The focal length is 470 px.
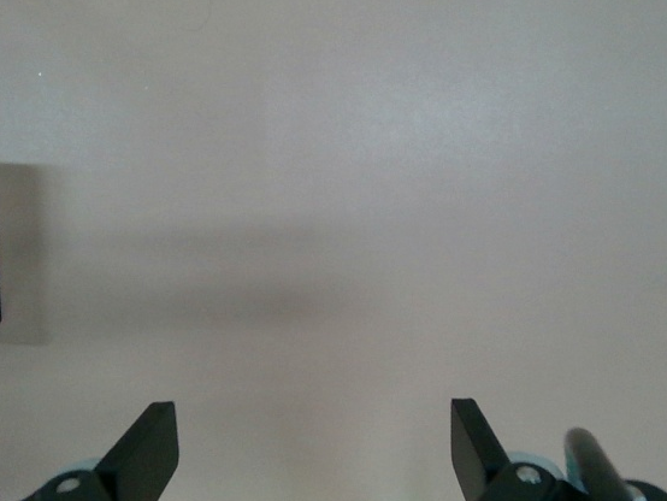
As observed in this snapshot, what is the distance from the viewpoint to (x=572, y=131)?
0.59m

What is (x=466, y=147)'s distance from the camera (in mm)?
596

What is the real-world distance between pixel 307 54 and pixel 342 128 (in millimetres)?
101

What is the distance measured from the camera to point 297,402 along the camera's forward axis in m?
0.67

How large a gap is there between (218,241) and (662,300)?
2.004 ft

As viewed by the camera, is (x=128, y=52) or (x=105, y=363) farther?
(x=105, y=363)

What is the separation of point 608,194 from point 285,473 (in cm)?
60.0

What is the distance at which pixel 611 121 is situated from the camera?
581mm

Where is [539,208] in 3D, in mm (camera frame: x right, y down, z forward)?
(273, -55, 607)

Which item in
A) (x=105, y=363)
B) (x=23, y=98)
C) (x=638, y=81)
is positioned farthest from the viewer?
(x=105, y=363)

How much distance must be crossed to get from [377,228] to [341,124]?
14.3cm

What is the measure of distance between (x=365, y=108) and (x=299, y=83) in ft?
0.30

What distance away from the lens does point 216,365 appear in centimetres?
66.9

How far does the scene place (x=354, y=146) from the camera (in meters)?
0.60

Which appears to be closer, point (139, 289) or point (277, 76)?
point (277, 76)

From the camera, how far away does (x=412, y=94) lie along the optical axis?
0.59 meters

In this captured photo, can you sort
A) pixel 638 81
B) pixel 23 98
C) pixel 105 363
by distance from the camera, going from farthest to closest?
pixel 105 363, pixel 23 98, pixel 638 81

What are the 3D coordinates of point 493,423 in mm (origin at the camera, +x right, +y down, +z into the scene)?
(229, 248, 667)

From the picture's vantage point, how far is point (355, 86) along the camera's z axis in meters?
0.59

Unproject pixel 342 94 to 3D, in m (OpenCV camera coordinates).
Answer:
(0.012, -0.200, 0.590)

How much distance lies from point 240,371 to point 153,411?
52.9 cm

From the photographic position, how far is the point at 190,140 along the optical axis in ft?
2.00

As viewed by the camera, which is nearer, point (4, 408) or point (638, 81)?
point (638, 81)
